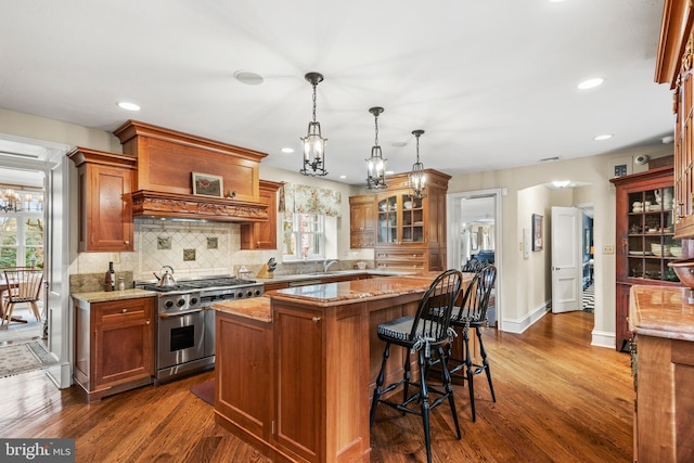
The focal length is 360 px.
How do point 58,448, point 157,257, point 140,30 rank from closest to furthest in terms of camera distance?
point 140,30, point 58,448, point 157,257

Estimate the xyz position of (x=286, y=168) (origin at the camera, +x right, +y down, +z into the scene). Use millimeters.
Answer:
(-909, -950, 5504)

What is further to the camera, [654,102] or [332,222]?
[332,222]

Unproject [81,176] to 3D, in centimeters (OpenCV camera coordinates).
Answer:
(-251, -52, 345)

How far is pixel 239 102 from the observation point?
297 cm

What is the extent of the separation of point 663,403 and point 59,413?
12.5ft

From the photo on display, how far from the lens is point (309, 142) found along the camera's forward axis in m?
2.42

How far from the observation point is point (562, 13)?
1.83 metres

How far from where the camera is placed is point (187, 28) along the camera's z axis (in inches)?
77.1

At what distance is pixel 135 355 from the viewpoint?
3330 mm

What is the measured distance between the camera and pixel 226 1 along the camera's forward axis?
1.74 m

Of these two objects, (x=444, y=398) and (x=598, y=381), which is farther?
(x=598, y=381)

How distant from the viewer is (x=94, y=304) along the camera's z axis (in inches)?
121

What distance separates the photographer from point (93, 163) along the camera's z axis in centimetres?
334

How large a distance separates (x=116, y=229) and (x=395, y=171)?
383 cm

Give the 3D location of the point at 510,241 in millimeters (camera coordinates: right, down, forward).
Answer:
(2467, 148, 5508)

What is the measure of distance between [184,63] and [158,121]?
1.30 m

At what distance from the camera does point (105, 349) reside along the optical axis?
316 cm

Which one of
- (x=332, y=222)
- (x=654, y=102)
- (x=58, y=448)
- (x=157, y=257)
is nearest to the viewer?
(x=58, y=448)

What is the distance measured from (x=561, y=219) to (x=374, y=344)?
556 cm

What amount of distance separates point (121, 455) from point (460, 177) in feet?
17.9

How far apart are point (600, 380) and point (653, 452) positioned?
2710 mm
